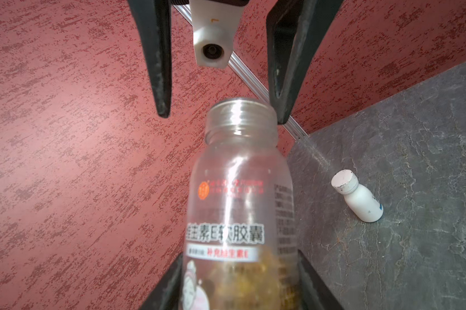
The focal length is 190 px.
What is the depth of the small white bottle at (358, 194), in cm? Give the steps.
True size ≈ 3.4 cm
Opposite edges: (347, 204), (367, 188)
Size in the image = √((367 - 347)² + (204 - 188)²) = 26 px
Distance = focal length · true size / size in the image = 190 · 3.4 / 26 = 24.8 cm
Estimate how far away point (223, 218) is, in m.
0.068
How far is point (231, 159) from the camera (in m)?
0.078
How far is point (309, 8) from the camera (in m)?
0.083
